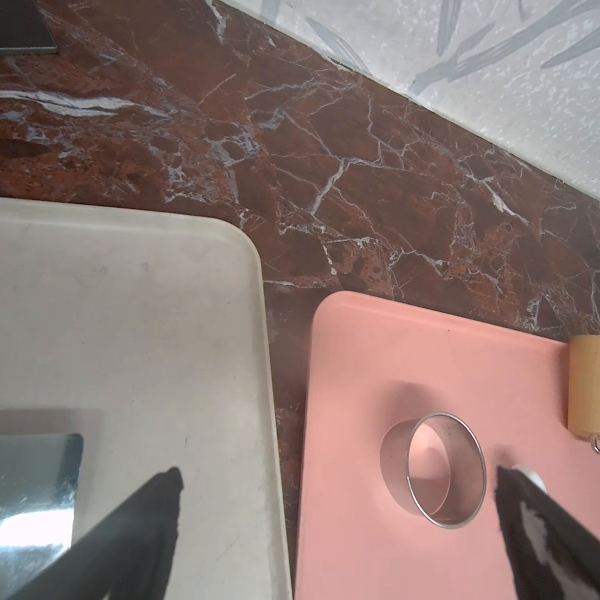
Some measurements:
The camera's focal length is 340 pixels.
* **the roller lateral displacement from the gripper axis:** Right: 26.4 cm
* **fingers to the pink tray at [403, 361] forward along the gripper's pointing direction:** 17.7 cm
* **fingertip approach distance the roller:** 19.3 cm
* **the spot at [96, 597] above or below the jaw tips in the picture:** Below
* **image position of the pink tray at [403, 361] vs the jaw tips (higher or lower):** Higher
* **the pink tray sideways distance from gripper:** Right: 5.9 cm
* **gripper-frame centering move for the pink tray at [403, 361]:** Right: 5.9 cm; down: 9.1 cm
